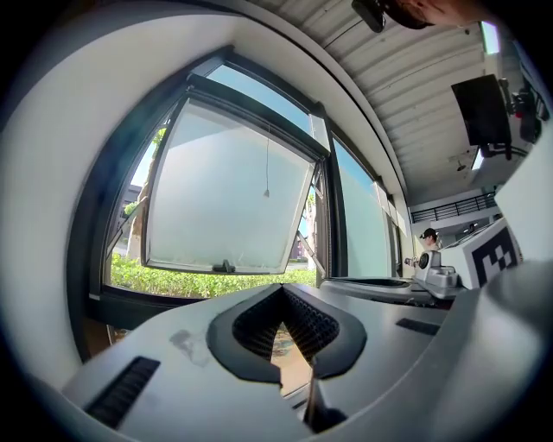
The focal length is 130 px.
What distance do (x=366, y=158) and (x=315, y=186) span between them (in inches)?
56.79

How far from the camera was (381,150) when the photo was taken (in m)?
1.35

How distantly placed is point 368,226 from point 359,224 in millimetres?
249

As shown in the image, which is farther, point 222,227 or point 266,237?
point 266,237

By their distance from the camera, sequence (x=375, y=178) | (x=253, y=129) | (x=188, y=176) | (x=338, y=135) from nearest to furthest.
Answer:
(x=188, y=176) < (x=253, y=129) < (x=338, y=135) < (x=375, y=178)

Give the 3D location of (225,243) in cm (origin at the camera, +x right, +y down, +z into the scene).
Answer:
(-27.3, 12.2, 63.7)

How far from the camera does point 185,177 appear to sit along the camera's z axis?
0.48 meters

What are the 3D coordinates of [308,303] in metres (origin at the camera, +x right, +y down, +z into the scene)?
(0.019, 0.054, 0.075)

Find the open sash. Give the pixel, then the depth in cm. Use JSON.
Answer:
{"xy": [225, 199], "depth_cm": 60.0}

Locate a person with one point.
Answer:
(428, 235)

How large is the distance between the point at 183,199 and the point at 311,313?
0.63m

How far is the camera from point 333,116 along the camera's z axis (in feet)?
3.54

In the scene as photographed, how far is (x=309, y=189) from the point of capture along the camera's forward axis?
0.80 metres

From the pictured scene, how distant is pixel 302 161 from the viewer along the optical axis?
78.6cm

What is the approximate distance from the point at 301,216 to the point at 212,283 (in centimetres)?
106.1

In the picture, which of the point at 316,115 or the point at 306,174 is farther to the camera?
the point at 316,115

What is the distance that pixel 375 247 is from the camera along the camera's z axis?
127.2 cm

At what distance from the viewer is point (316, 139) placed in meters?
0.87

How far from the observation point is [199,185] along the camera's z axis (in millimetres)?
523
